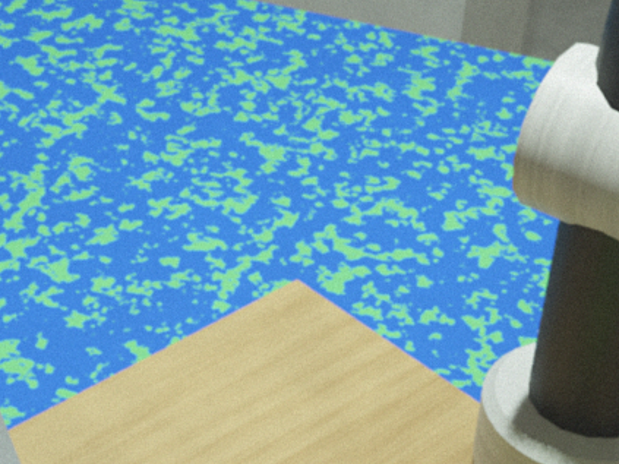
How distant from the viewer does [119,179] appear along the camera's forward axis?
2.448ft

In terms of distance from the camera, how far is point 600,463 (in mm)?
560

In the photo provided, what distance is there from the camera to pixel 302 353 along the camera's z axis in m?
0.650

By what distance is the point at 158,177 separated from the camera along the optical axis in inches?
29.51

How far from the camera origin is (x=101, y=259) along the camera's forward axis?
69.5 cm

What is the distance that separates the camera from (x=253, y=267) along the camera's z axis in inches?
27.51

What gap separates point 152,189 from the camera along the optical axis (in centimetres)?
74.1

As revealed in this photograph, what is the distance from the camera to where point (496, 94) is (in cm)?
83.2
